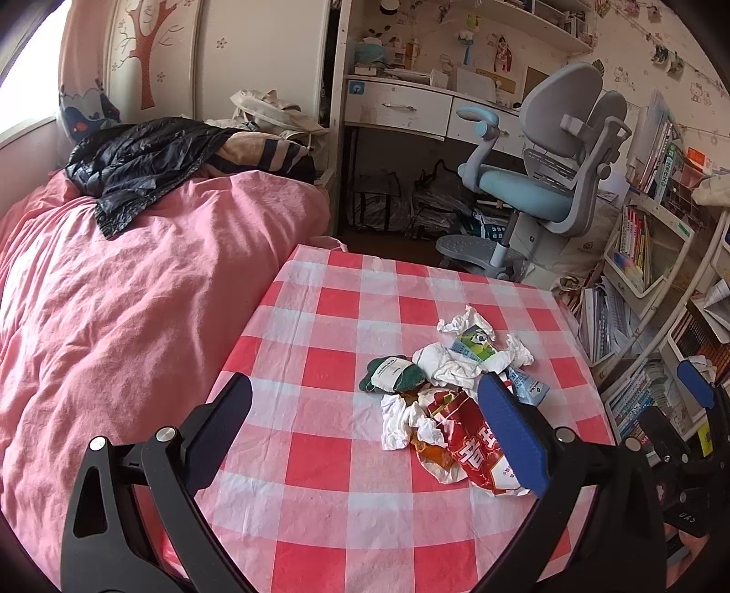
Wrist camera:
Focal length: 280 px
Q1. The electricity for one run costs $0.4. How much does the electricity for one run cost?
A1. $0.4

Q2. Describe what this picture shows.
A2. An open gripper faces a pile of crumpled tissues and wrappers on a checked cloth in a bedroom, with a bed on the left and a desk, chair and bookshelves behind and to the right.

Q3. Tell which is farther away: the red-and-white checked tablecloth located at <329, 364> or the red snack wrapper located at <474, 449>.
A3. the red-and-white checked tablecloth

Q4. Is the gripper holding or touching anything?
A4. The gripper's jaws are open and it doesn't appear to be holding anything.

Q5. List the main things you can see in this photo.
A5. bed, desk, chair, bookshelves, checked cloth, crumpled litter, gripper

